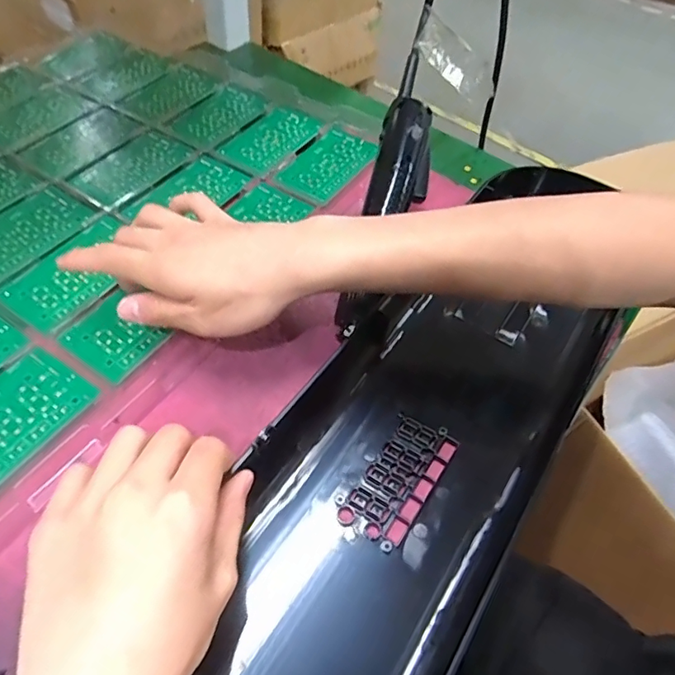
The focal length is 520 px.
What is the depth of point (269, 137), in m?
0.521
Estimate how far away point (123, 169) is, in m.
0.486
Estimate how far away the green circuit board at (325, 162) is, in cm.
50.3
